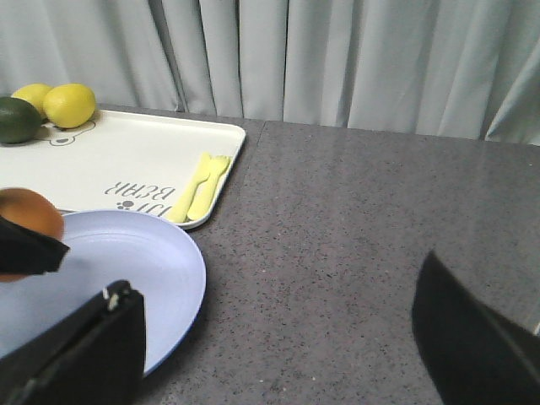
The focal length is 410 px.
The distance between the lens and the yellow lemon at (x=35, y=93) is sixty-four centimetres.
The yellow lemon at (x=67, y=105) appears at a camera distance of sixty-five centimetres.
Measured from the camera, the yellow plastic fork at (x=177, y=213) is forty-nine centimetres away.
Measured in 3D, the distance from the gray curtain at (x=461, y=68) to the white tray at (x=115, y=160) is fifty-three centimetres.
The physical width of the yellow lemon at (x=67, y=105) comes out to eight centimetres.
